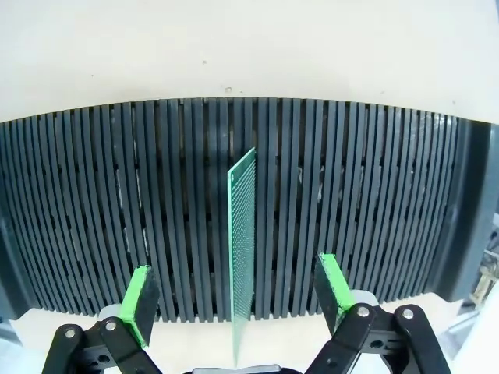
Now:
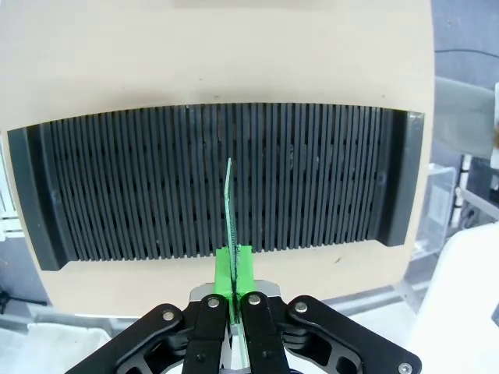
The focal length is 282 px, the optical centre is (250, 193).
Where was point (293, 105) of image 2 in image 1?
[347, 105]
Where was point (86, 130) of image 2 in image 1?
[39, 136]
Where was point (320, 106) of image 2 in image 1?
[385, 109]
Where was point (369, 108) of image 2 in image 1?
[445, 117]
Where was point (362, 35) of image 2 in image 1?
[428, 18]
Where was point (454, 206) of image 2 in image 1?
hidden
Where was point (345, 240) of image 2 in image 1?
[399, 296]
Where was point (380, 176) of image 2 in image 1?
[451, 211]
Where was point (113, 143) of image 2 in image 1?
[73, 156]
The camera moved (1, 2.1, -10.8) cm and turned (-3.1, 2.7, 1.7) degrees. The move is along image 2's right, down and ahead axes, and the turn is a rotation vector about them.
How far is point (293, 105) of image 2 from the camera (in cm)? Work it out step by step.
In image 1: (347, 105)
Lens distortion: too large to triangulate
Depth ≈ 28.9 cm
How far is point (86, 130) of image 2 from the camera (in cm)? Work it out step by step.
In image 1: (39, 136)
Lens distortion: too large to triangulate
Depth ≈ 26.4 cm
